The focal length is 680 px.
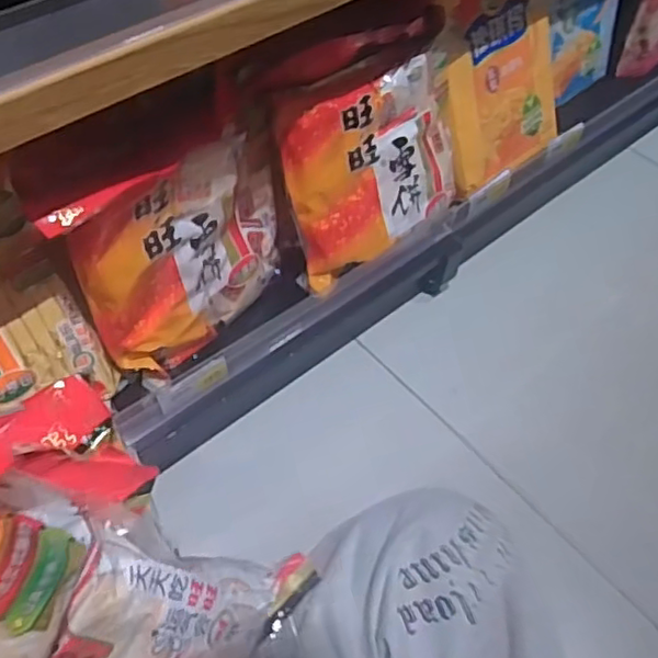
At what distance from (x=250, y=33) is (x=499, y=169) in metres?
0.475

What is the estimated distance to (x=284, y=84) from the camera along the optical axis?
0.633 m

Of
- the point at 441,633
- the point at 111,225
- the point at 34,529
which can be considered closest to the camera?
the point at 34,529

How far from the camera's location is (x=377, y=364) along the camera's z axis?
848 mm

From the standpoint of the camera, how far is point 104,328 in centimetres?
63.5

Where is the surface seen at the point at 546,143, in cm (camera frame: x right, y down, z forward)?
(29.0, -24.7, 90.9)

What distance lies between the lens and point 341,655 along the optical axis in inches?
18.73

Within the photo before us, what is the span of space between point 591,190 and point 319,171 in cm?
60.4

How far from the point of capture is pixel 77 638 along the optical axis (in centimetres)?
27.4

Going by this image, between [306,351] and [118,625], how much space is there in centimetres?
48.2

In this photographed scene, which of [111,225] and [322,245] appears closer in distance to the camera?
[111,225]

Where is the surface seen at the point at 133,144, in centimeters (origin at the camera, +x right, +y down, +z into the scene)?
(-16.8, -15.8, 58.5)

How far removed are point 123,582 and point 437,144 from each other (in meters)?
0.623

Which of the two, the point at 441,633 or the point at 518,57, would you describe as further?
the point at 518,57

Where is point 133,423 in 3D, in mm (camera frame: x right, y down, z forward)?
(-192, 93, 671)

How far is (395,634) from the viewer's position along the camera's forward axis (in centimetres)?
45.7

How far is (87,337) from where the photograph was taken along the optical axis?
63.7cm

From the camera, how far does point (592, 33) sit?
0.982m

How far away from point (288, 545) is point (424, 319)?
33.3 cm

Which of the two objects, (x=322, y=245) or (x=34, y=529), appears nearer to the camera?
(x=34, y=529)

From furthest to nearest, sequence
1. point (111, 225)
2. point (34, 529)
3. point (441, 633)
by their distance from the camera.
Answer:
point (111, 225)
point (441, 633)
point (34, 529)

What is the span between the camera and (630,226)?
105.8 cm
